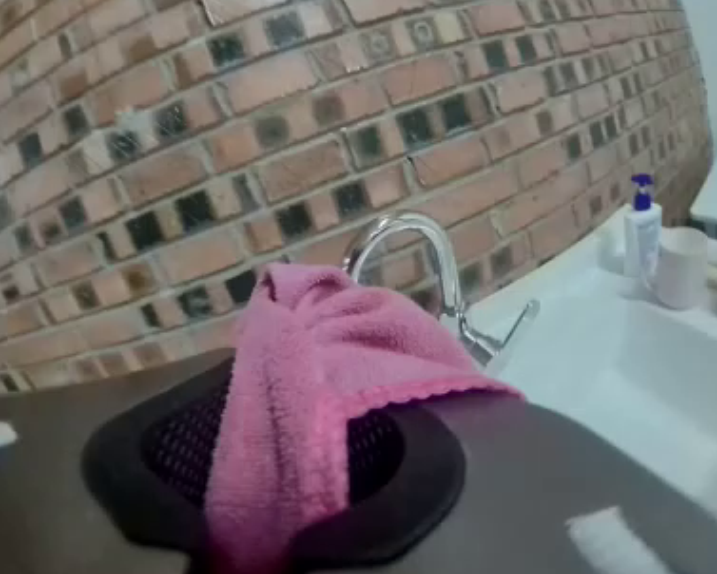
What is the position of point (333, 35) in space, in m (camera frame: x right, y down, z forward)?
(-0.014, -0.307, 0.270)

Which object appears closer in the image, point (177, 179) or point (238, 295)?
point (177, 179)

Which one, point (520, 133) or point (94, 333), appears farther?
point (520, 133)

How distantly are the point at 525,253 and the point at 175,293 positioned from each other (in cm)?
55.3

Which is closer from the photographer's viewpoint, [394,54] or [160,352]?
[394,54]

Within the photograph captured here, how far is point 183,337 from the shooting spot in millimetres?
374

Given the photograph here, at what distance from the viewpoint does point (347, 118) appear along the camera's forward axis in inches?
12.52

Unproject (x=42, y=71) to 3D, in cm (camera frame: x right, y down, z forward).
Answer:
(-41.4, -26.9, 16.0)

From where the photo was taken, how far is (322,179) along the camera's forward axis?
0.340 m

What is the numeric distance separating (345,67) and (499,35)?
265mm

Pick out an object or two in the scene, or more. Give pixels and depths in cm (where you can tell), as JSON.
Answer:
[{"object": "cloth", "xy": [310, 415]}, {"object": "faucet", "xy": [445, 270], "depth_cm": 35.6}]

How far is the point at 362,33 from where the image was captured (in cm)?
27.9

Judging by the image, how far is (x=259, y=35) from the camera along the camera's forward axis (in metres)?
0.244

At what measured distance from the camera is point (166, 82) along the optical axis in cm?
23.3

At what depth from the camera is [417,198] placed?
386mm

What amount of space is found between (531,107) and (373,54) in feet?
0.904

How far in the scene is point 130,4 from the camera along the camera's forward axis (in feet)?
0.556

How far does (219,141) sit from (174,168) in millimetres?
68
